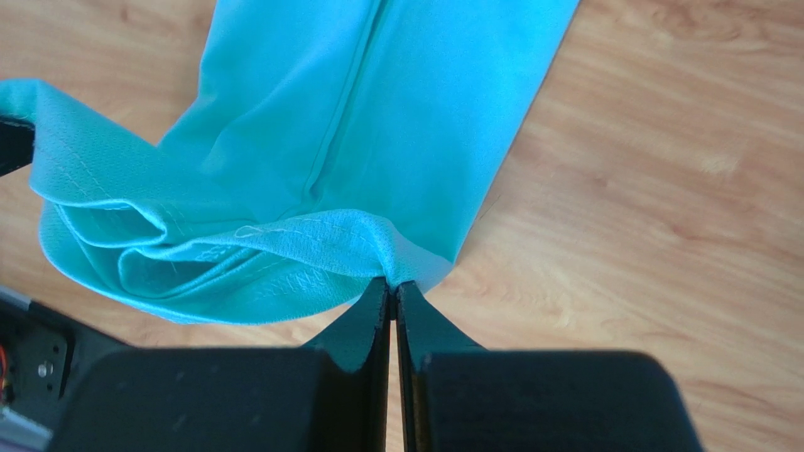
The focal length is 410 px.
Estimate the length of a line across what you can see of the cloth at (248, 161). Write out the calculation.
True size ~ 22.6 cm
Edges: (33, 161), (500, 161)
Apparent size = 500 - 33 = 467 px
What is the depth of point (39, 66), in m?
0.311
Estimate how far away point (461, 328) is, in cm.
28.8
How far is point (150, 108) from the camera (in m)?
0.301
